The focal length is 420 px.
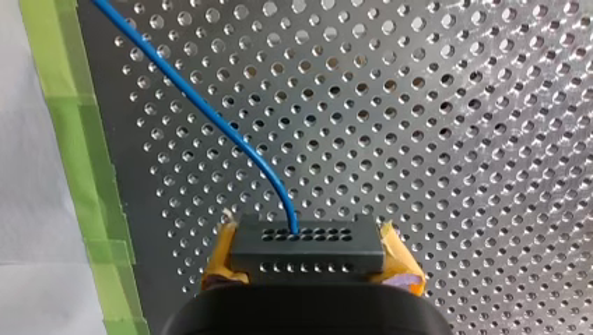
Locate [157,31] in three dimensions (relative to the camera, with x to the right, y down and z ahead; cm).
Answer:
(-10.0, -10.5, 29.9)

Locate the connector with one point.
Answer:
(308, 244)

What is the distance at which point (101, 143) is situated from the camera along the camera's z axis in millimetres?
336

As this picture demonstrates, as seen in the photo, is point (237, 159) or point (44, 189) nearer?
point (237, 159)

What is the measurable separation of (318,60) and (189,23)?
0.308ft

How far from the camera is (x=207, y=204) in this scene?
1.162 ft

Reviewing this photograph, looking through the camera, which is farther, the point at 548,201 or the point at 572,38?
the point at 548,201

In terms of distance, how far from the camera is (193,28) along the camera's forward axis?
29.7cm

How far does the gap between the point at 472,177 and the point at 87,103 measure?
306 millimetres

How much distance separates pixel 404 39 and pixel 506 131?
10.5 cm

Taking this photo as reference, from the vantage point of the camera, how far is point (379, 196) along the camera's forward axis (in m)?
0.348

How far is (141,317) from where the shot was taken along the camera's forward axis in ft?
1.343

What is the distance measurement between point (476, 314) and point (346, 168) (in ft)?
0.627

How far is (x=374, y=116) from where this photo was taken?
1.040 ft

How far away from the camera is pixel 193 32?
0.298 m

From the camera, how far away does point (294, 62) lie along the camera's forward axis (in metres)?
0.303

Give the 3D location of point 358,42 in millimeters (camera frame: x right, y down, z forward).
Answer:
(42, -96, 296)
